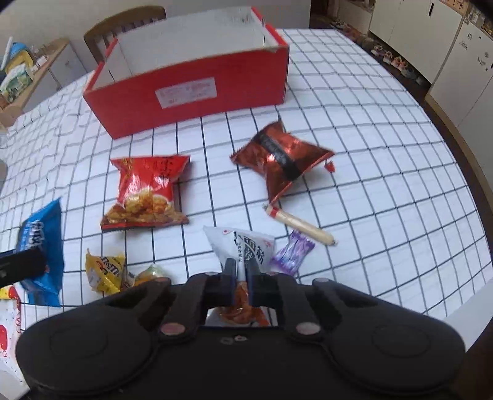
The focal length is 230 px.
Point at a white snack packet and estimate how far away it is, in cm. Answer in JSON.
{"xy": [243, 246], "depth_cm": 14.6}
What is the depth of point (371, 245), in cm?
23.4
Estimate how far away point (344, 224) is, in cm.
24.6
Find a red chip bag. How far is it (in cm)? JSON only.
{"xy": [144, 191], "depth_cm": 21.9}
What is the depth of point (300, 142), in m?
0.226
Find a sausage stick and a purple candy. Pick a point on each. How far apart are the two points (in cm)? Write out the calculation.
Sausage stick: at (299, 224), depth ≈ 24.0 cm
Purple candy: at (293, 252), depth ≈ 23.3 cm
Gap in the image plane ≈ 3.0 cm
Depth gap = 24.0 - 23.3 = 0.7 cm
Straight-line distance = sqrt(gap in the image plane^2 + depth gap^2) = sqrt(3.0^2 + 0.7^2) = 3.1 cm
